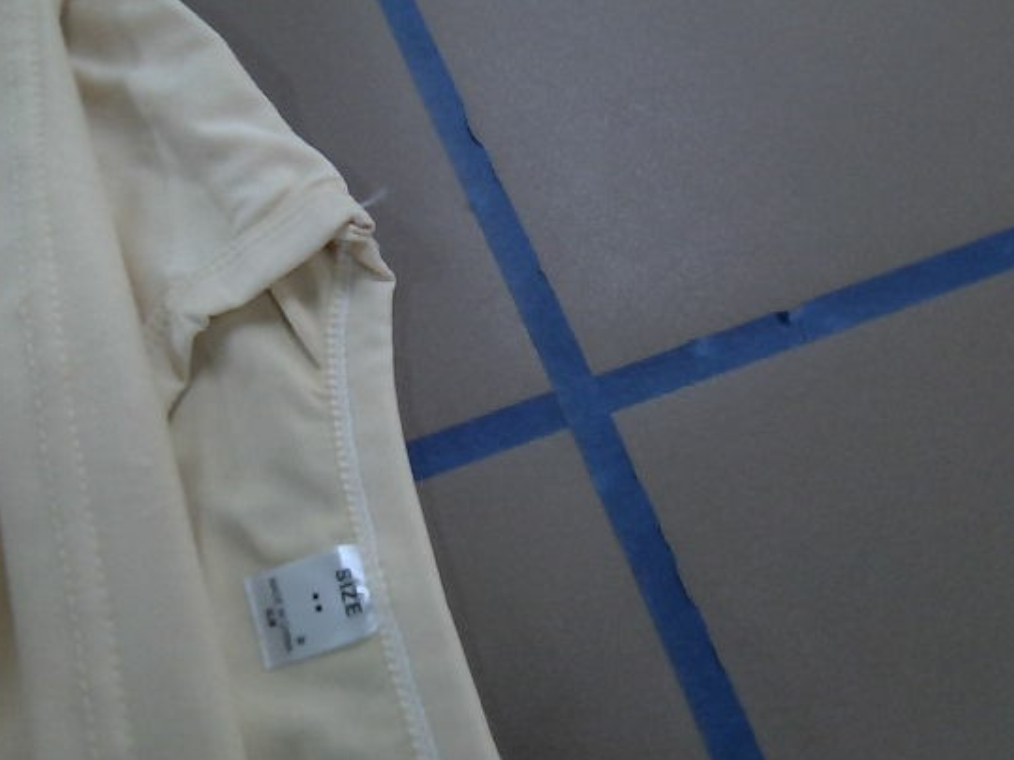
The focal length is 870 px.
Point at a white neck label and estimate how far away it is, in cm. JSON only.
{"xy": [312, 618], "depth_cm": 18.2}
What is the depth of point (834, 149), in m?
0.22
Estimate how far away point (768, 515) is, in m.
0.18
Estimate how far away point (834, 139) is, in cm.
22.2
